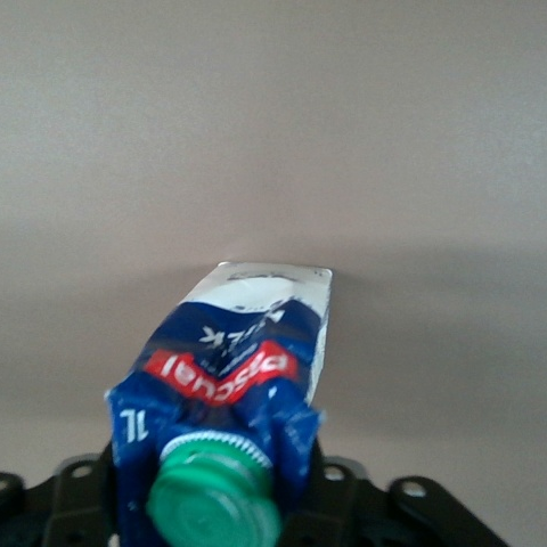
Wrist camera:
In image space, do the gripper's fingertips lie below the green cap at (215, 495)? no
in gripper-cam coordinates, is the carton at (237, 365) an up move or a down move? up
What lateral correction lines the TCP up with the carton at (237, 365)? right by 7 mm
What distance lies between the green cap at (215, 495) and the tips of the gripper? 64 mm
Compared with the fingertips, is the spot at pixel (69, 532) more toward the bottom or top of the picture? bottom
